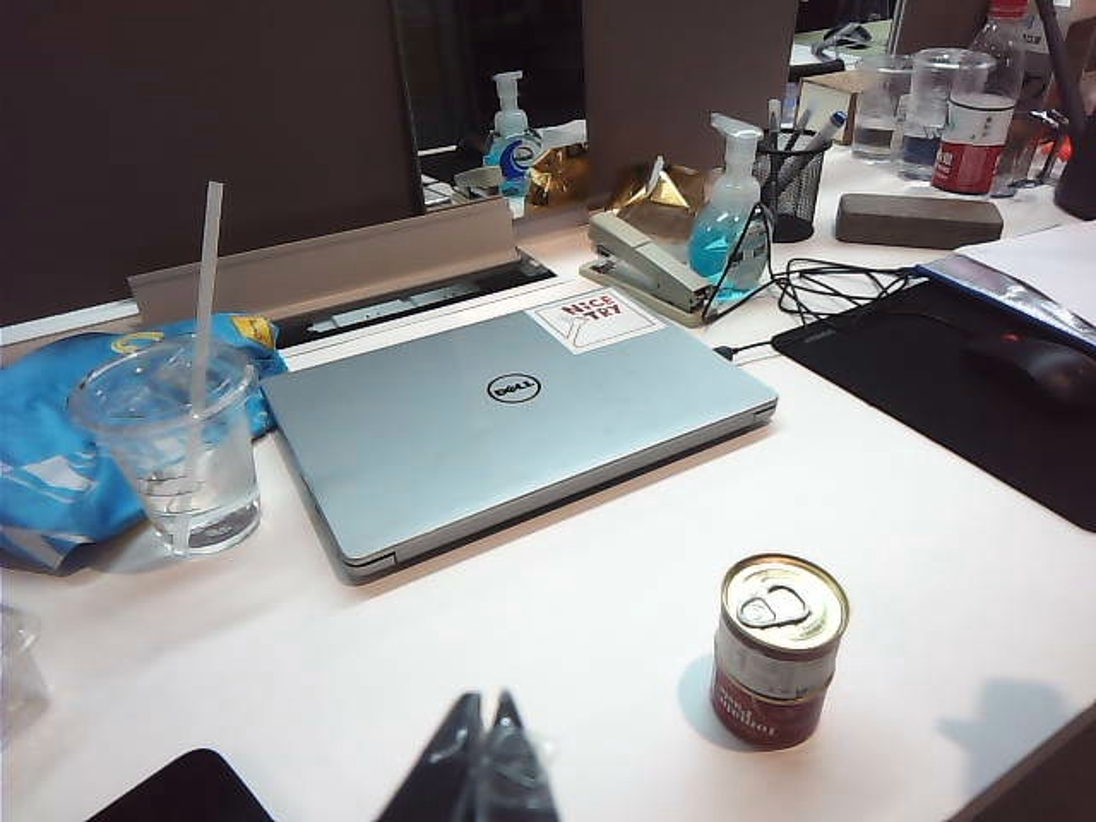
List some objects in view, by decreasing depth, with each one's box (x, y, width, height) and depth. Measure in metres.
1. clear plastic cup: [851, 55, 62, 106], 1.021 m
2. hand soap bottle: [483, 72, 56, 145], 0.993 m
3. stapler: [450, 166, 53, 38], 0.954 m
4. clear plastic cup: [899, 48, 96, 132], 0.935 m
5. plastic drink bottle: [932, 0, 96, 194], 0.908 m
6. black mesh pen holder: [754, 128, 77, 115], 0.819 m
7. stapler: [581, 212, 133, 115], 0.734 m
8. hand soap bottle: [688, 113, 79, 188], 0.703 m
9. black mouse pad: [772, 283, 324, 248], 0.633 m
10. black computer mouse: [964, 334, 132, 77], 0.561 m
11. silver laptop: [262, 289, 514, 290], 0.512 m
12. blue plastic bag: [0, 313, 286, 256], 0.470 m
13. clear plastic cup: [68, 336, 192, 219], 0.432 m
14. small tin can: [711, 553, 138, 195], 0.331 m

